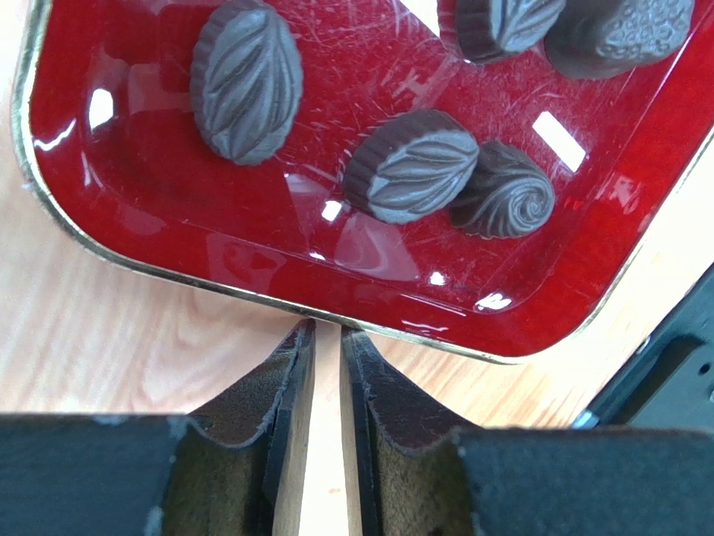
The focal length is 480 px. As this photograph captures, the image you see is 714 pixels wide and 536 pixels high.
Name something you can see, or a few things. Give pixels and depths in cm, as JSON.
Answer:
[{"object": "tray", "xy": [124, 167], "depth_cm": 11.2}]

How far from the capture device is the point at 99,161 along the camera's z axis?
109mm

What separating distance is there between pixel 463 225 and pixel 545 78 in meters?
0.047

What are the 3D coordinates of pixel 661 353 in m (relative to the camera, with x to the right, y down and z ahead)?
(0.130, 0.037, 0.213)

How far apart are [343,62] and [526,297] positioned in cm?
10.1

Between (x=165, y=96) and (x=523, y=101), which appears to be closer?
(x=165, y=96)

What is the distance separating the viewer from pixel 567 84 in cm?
14.2

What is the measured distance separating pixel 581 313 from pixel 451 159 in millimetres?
75

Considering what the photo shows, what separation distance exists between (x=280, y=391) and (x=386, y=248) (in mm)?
69

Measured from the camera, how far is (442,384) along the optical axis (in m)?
0.181

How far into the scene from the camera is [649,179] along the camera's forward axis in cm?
15.6

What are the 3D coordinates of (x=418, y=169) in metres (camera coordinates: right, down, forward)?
(0.015, -0.025, 0.122)

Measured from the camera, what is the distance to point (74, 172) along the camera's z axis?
0.103 meters

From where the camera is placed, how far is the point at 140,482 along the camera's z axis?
0.030 metres

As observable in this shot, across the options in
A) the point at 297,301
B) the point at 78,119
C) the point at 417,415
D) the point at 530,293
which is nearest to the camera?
the point at 417,415

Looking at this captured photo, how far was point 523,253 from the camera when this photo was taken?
164 millimetres

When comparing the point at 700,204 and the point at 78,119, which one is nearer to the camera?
the point at 78,119

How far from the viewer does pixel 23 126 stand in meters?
0.087
